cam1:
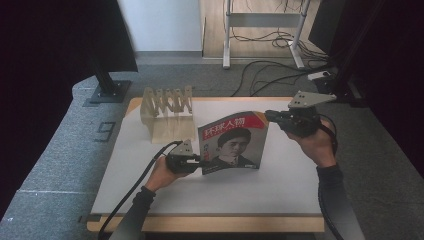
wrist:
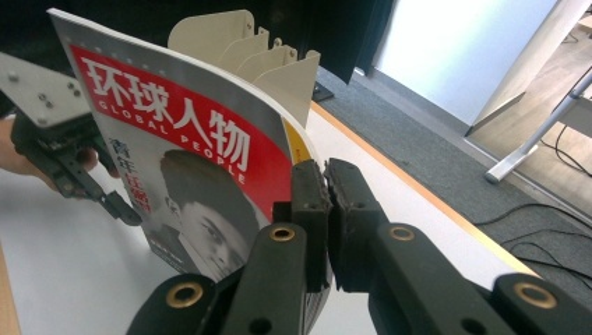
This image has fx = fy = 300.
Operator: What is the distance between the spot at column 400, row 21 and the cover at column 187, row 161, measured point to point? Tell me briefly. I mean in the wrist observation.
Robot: 1866 mm or so.
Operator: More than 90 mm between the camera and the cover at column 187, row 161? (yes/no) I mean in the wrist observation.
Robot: yes
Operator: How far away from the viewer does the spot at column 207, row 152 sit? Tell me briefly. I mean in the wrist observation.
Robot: Close to 172 mm.
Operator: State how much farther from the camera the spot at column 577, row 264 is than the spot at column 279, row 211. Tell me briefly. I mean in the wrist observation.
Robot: The spot at column 577, row 264 sits 1144 mm further back.
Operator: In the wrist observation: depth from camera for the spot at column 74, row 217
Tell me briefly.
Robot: The camera is 383 mm from the spot at column 74, row 217.
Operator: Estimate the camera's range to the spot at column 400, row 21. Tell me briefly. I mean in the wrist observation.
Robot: I'd say 1722 mm.
